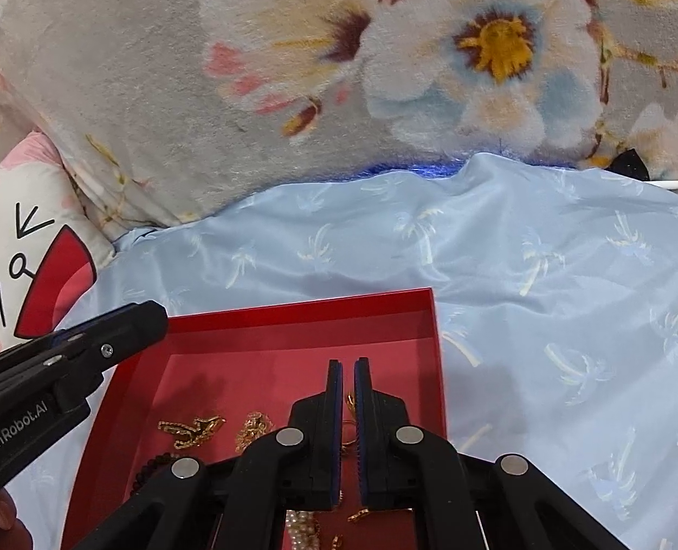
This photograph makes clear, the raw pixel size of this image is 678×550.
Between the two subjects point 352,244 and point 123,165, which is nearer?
point 352,244

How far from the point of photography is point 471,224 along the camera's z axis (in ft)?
0.797

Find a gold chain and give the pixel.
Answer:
[349,403]

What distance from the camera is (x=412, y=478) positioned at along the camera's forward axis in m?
0.066

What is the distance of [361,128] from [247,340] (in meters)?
0.223

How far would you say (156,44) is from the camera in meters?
0.237

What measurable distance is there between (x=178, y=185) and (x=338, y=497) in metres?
0.436

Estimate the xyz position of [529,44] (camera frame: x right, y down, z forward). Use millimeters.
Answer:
(151, -190, 191)

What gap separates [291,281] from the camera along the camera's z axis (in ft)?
0.933

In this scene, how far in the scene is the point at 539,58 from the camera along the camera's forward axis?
199 mm

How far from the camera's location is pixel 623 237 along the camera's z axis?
0.190 m

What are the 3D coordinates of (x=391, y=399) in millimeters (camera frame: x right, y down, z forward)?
(16, 38, 96)

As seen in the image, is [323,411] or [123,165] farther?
[123,165]

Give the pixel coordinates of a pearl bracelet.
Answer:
(305, 547)

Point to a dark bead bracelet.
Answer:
(149, 468)

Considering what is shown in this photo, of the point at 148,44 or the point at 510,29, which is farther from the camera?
the point at 148,44

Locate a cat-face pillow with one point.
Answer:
[5,260]

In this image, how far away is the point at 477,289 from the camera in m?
0.226

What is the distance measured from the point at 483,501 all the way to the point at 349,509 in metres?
0.126

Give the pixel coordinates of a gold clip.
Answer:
(190, 430)

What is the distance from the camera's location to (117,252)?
473 millimetres

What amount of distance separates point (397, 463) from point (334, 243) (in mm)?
225
